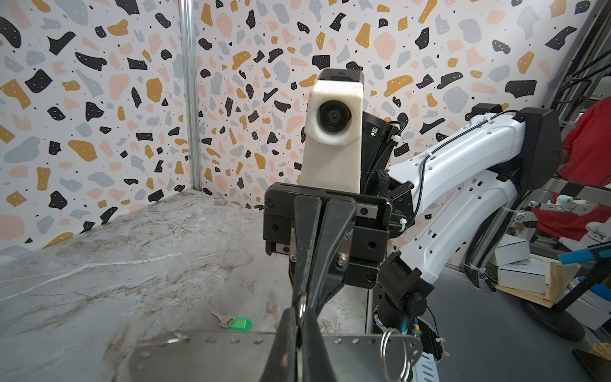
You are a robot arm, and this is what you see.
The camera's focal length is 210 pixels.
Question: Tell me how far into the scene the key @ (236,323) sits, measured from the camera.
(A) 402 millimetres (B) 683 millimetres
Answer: (A) 402 millimetres

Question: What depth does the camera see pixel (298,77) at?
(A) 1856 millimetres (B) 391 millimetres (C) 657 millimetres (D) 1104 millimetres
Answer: (C) 657 millimetres

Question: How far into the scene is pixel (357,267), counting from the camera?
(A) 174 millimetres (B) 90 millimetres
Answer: (A) 174 millimetres

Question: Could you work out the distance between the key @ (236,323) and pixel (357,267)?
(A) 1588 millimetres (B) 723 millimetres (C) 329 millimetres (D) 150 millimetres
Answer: (C) 329 millimetres

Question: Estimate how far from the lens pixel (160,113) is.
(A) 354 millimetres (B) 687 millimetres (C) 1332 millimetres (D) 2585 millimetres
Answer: (B) 687 millimetres

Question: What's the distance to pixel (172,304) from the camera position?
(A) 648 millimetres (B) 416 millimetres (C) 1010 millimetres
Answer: (B) 416 millimetres

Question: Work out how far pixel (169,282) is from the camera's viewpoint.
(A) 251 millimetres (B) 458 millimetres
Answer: (B) 458 millimetres

